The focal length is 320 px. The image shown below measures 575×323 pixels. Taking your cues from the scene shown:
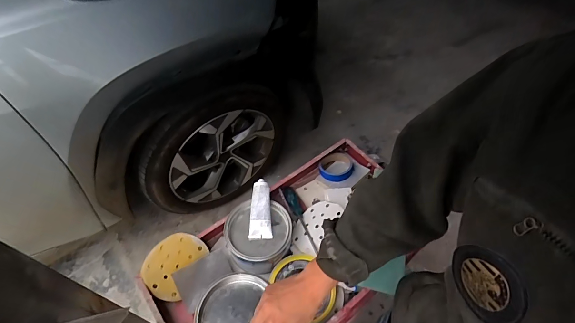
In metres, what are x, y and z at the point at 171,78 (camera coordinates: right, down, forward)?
(-0.344, -0.247, 0.944)

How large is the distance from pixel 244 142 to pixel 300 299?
971 mm

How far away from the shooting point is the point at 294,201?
833 mm

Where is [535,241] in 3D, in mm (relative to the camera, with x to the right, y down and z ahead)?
(181, 58, 234)

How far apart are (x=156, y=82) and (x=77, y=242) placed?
0.66 metres

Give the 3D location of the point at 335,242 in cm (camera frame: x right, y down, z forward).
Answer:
(7.2, 12.2, 47.6)

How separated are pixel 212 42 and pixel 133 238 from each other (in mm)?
1033

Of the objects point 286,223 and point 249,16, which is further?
point 249,16

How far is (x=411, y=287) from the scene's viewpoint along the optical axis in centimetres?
50.2

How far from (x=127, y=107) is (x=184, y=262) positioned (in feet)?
1.53

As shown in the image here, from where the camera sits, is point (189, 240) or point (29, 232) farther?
point (29, 232)

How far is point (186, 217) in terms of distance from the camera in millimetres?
1543

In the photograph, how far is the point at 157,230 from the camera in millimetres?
1539

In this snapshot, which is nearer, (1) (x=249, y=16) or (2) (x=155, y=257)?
(2) (x=155, y=257)

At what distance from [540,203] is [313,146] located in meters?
1.51

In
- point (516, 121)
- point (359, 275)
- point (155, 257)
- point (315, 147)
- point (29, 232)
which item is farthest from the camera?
point (315, 147)

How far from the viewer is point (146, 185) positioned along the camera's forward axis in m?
1.19

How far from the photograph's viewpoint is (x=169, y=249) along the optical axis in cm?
72.5

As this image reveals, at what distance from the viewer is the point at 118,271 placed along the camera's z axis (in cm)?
140.8

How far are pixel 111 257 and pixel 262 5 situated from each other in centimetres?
126.1

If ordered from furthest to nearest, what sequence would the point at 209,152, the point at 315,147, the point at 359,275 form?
the point at 315,147, the point at 209,152, the point at 359,275

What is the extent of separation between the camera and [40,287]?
1.025 feet

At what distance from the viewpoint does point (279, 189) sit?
2.787ft
